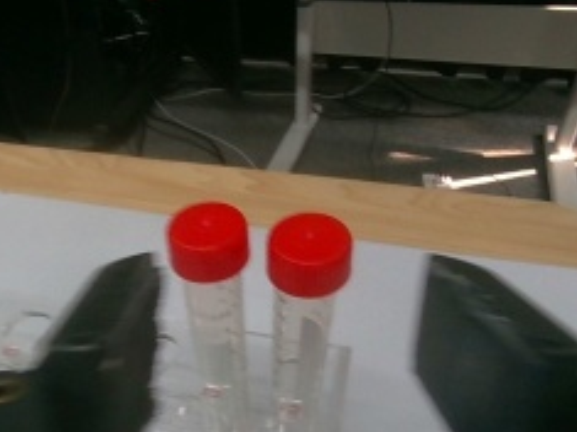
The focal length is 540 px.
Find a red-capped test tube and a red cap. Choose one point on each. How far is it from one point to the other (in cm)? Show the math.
Red-capped test tube: at (207, 246), depth ≈ 12.8 cm
Red cap: at (310, 239), depth ≈ 12.8 cm
Offset across the image ≈ 2.5 cm
Depth offset = 12.8 - 12.8 = 0.0 cm
Total distance = √(offset across the image² + depth offset²) = √(2.5² + 0.0²) = 2.5 cm
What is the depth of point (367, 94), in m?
1.88
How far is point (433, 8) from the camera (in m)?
1.38
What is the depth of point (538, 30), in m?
1.33
